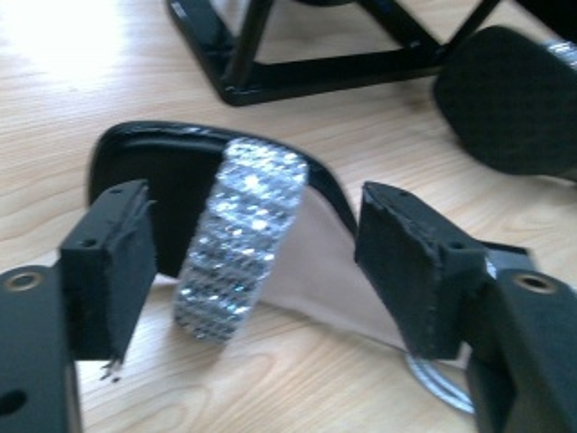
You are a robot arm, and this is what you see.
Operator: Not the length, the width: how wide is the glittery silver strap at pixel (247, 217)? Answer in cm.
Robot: Close to 2.8 cm.
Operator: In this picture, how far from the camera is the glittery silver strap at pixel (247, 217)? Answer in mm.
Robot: Somewhere near 133 mm.
